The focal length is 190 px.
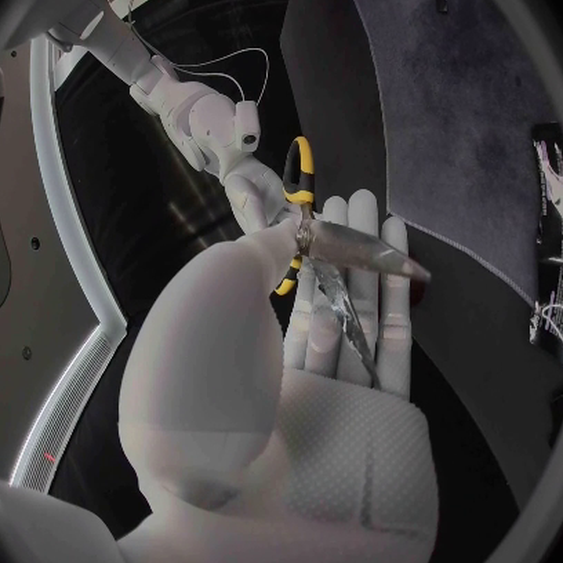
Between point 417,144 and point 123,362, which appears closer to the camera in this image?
point 417,144

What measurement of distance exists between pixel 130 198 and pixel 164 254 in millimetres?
448

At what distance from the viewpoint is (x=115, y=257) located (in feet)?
3.75

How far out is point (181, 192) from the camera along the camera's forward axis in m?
1.14

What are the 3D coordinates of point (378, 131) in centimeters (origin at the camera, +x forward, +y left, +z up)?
(23.1, -15.2, 18.2)

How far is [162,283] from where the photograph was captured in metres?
1.34

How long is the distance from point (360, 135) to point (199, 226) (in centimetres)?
124.6

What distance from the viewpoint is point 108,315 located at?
1.12m

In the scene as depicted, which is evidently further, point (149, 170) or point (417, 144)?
point (149, 170)

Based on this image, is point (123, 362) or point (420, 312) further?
point (123, 362)

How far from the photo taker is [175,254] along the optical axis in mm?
1296

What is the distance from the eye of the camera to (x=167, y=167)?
1.05 m

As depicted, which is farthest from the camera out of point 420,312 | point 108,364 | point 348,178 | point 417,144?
point 108,364

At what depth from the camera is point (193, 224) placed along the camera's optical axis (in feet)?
4.11

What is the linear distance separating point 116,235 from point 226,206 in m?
0.93

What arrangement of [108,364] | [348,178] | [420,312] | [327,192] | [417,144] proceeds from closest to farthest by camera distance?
[417,144] → [420,312] → [348,178] → [327,192] → [108,364]

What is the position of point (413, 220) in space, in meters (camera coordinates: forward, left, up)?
(0.222, -0.186, 0.068)

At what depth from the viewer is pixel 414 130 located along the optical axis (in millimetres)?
166

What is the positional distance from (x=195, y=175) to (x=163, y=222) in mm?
373

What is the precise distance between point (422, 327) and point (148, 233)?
1.58 meters

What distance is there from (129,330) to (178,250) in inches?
31.63

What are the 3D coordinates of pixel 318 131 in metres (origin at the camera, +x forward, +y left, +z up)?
(0.452, -0.107, 0.332)

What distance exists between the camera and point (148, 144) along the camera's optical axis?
949 mm
